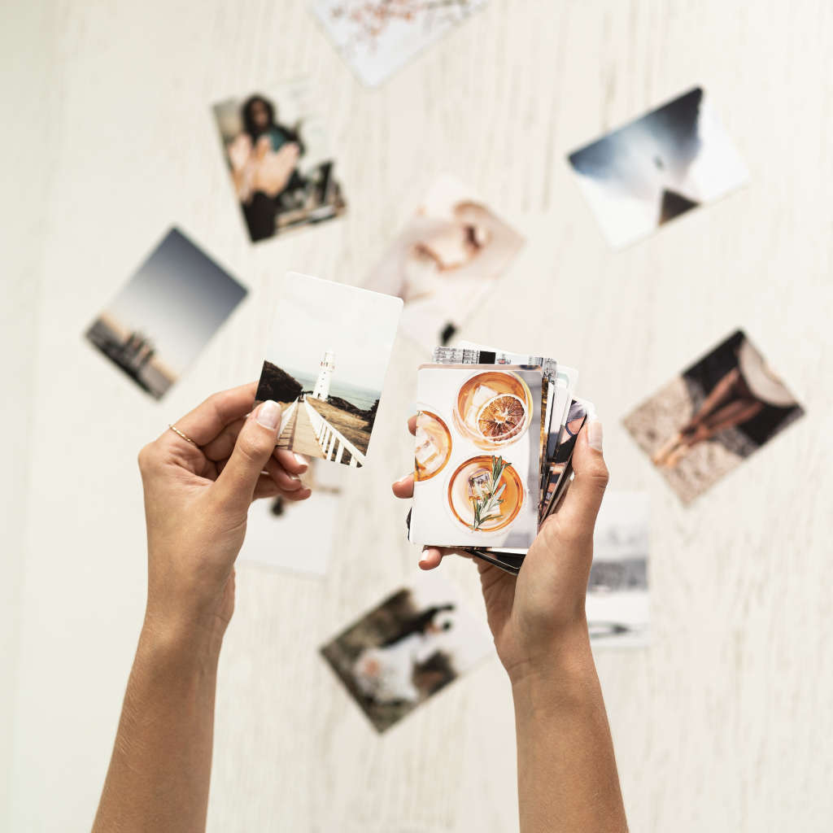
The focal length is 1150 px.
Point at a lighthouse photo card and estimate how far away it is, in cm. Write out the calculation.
Position in the image: (327, 365)
Edges: (324, 458), (333, 281)
Size in the image = √((333 − 324)² + (458 − 281)²) = 177 px
Actual size ≈ 10.1 cm
Depth = focal length × actual size ÷ size in the image = 1150 × 10.1 ÷ 177 = 65.6 cm
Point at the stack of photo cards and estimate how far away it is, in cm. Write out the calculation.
Position in the image: (491, 451)
Edges: (470, 552), (512, 354)
Size in the image = √((512 − 470)² + (552 − 354)²) = 202 px
Actual size ≈ 11.2 cm
Depth = focal length × actual size ÷ size in the image = 1150 × 11.2 ÷ 202 = 63.8 cm
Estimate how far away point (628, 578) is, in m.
0.800
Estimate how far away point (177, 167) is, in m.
0.835
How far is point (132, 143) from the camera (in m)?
0.839
